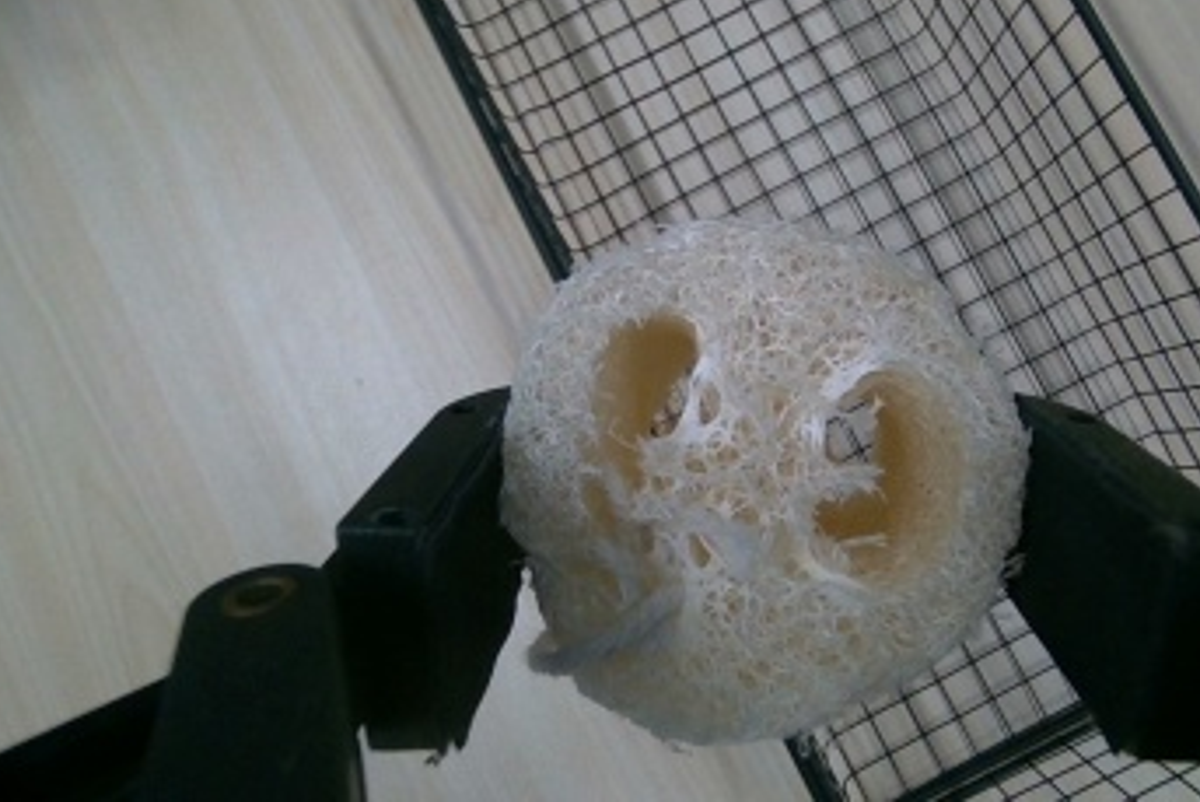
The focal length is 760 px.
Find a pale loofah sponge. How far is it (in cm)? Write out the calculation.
Location: (764, 569)
Edge pixels: (509, 481), (1023, 481)
Size in pixels = 1023 − 509 = 514 px
Actual size ≈ 5.7 cm
Distance from the camera = focal length × actual size ÷ size in pixels = 760 × 5.7 ÷ 514 = 8.4 cm
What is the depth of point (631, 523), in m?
0.08
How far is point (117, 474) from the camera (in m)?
0.26
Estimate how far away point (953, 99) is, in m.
0.26
